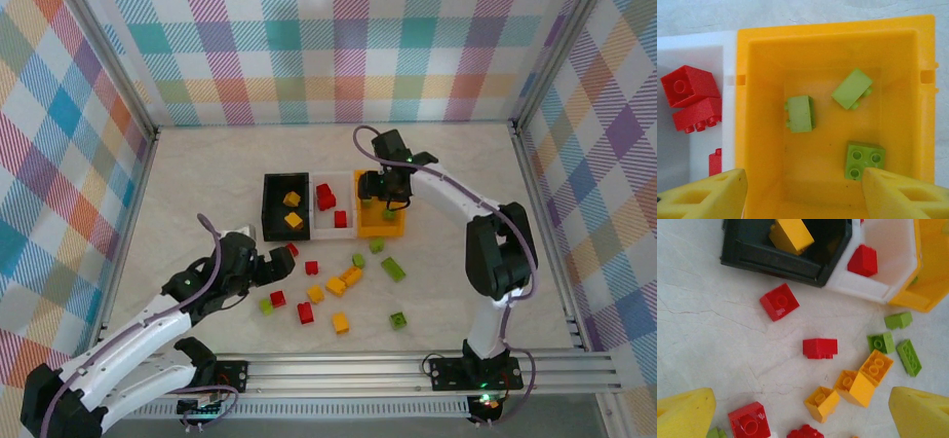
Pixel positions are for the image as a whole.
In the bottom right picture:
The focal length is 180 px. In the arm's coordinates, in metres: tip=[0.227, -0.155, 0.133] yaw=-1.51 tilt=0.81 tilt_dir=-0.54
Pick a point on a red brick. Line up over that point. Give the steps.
Red brick: pixel (820, 348)
Spot straight below the gripper: (745, 379)
Gap right in the picture ≈ 0.075 m
Gap up in the picture ≈ 0.034 m
Picture right, in the arm's axes = (cos(yaw), sin(yaw)) = (cos(-1.51), sin(-1.51)) = (0.061, -0.998)
Picture up, in the arm's axes = (-sin(yaw), cos(yaw)) = (0.998, 0.061)
Move = gap right × picture right + gap up × picture up = 0.075 × (0.061, -0.998) + 0.034 × (0.998, 0.061) = (0.039, -0.073) m
Target = tip + move = (0.227, -0.155) + (0.039, -0.073) = (0.266, -0.228) m
Length of the move = √(0.039² + (-0.073)²) = 0.083 m
Lined up before moving (within 0.02 m)? 0.083 ≥ 0.02, so no
